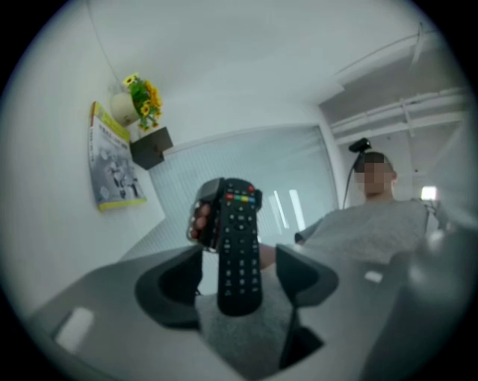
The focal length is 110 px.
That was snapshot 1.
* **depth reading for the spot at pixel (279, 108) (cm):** 80.0
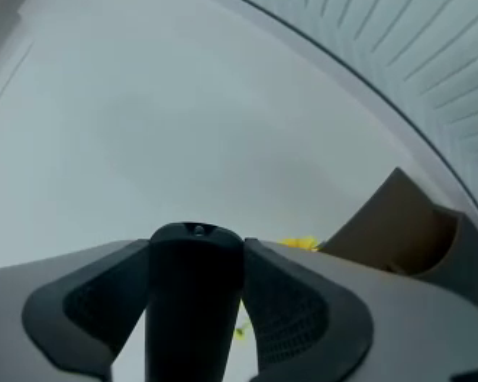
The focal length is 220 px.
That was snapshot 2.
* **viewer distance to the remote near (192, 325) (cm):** 11.8
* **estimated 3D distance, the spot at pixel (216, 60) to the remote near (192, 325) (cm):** 57.8
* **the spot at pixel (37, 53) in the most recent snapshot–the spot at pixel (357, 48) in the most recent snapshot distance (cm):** 117.5
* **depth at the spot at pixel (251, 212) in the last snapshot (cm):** 53.6
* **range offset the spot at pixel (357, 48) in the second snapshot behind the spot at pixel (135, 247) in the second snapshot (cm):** 7.3
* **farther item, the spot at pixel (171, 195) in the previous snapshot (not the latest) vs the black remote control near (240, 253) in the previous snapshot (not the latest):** spot at pixel (171, 195) in the previous snapshot (not the latest)
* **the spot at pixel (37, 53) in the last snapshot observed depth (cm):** 58.1
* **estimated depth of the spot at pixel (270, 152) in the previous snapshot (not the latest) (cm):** 76.3
